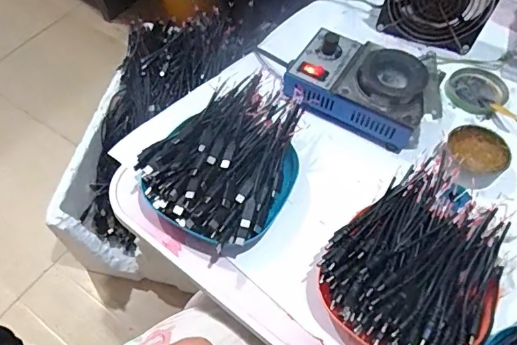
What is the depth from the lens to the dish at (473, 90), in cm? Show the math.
Edge pixels: (444, 90), (509, 90)
Real size parallel to the image plane ≈ 7.8 cm
Size in the image = 509 - 444 = 65 px
Focal length ≈ 450 px
Depth = focal length × real size / size in the image = 450 × 7.8 / 65 = 54.0 cm
